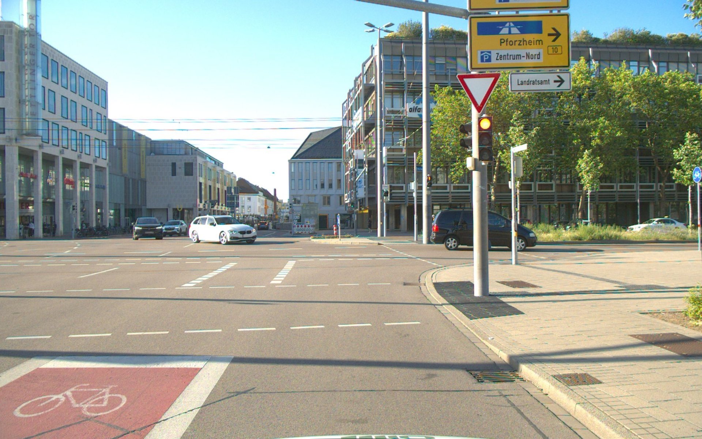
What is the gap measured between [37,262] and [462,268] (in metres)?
14.3

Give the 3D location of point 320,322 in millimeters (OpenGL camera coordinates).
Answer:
(-523, -1463, -8534)

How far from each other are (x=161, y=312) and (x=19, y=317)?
2.03 metres

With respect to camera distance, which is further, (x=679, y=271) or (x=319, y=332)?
(x=679, y=271)

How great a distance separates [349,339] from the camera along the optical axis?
7306 mm

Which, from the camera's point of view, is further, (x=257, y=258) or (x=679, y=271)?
(x=257, y=258)

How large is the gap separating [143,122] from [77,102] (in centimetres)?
4943

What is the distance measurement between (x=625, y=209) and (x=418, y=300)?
70.6 meters

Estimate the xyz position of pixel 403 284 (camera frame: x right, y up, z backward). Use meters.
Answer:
(1.07, -1.50, -13.64)

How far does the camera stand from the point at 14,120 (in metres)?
60.3

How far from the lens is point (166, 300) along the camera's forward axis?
10.6m

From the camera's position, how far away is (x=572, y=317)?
8592 millimetres

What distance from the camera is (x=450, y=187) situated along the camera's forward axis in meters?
66.6

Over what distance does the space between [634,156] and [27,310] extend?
7131 cm

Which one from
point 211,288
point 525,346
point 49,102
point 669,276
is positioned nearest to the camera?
point 525,346

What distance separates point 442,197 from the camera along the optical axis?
67280mm

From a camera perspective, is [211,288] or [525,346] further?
[211,288]

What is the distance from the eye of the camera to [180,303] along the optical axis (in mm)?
10178

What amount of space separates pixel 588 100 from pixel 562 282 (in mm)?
55139

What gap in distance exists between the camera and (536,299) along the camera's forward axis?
10500 millimetres

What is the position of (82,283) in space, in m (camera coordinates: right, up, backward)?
(-6.22, -1.46, -13.40)

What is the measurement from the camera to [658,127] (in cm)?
6345

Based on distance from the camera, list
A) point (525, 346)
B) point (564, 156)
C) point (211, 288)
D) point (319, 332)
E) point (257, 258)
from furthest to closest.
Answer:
1. point (564, 156)
2. point (257, 258)
3. point (211, 288)
4. point (319, 332)
5. point (525, 346)
